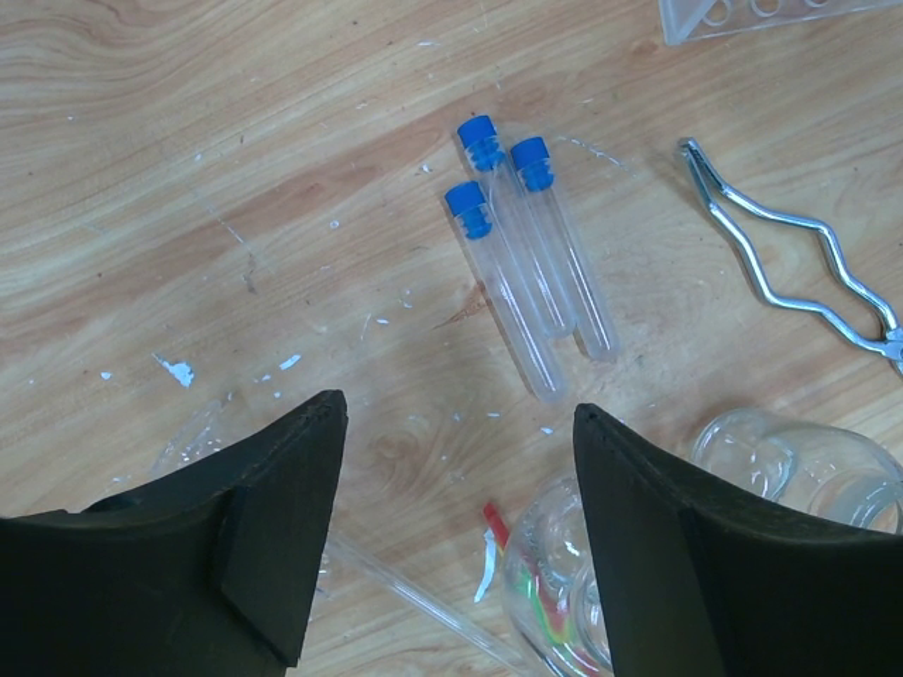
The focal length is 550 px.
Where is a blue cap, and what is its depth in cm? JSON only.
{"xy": [477, 127], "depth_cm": 19.4}
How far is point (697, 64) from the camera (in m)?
0.20
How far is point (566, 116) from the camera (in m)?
0.20
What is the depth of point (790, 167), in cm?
20.6
